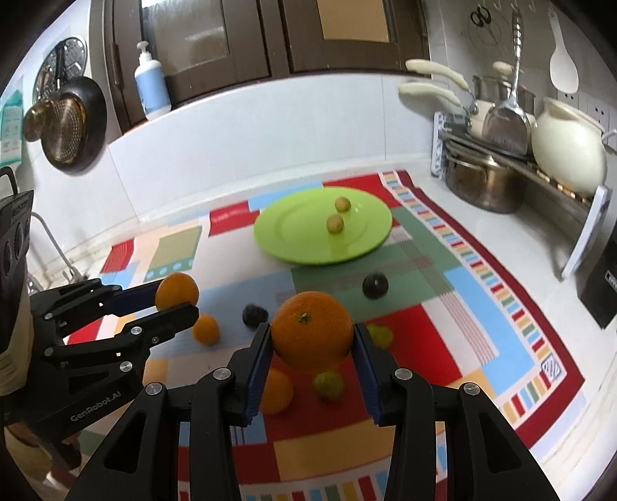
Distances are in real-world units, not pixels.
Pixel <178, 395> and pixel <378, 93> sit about 536 mm from each other.
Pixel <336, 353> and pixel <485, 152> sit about 437 mm from each other.
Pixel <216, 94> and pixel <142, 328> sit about 457 mm from each other.
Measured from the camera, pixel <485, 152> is 306 mm away.
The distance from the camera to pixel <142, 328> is 96 mm.
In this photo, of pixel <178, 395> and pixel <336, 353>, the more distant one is pixel <336, 353>.
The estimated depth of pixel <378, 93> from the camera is 378 mm.
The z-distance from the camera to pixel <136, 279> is 349 mm.
